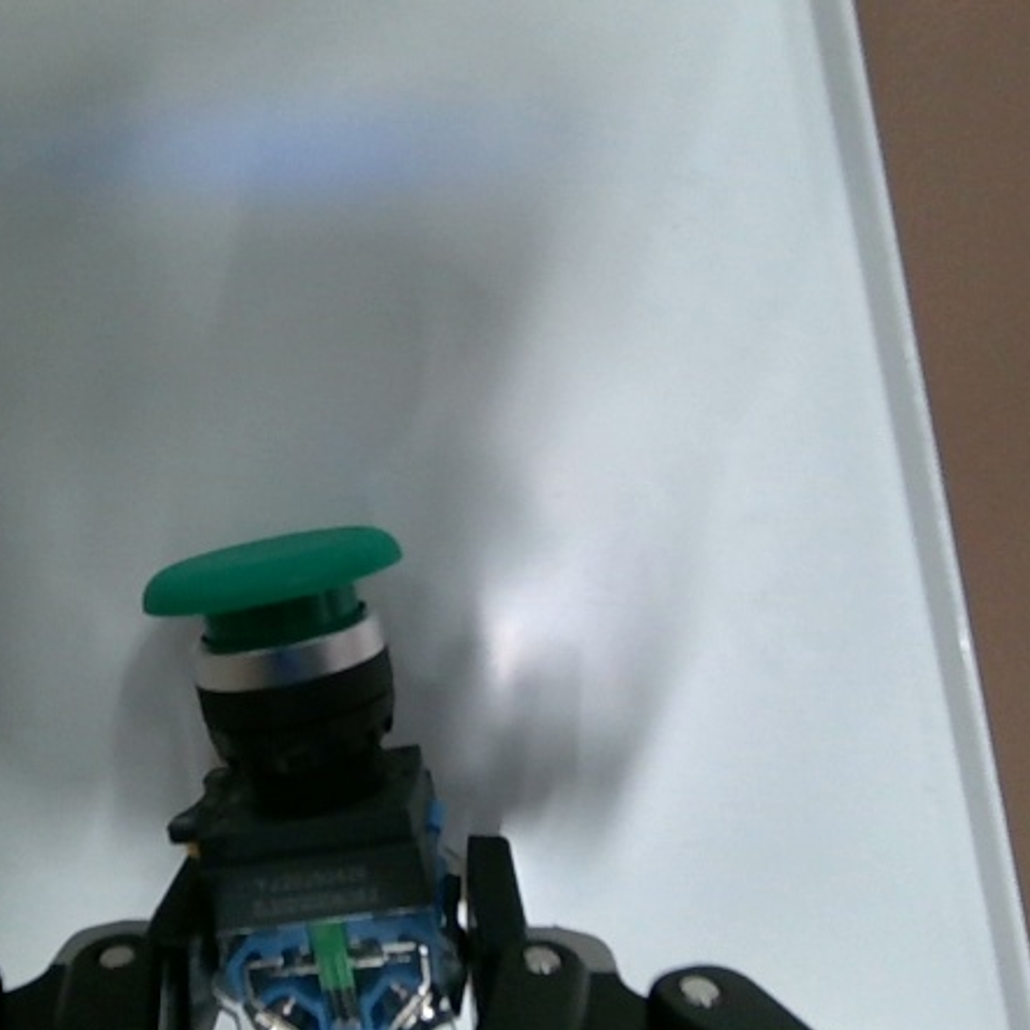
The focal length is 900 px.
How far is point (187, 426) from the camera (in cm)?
16.9
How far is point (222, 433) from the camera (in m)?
0.169
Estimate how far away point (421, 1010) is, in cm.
12.9
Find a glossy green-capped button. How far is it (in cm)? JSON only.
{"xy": [275, 591], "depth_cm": 12.3}
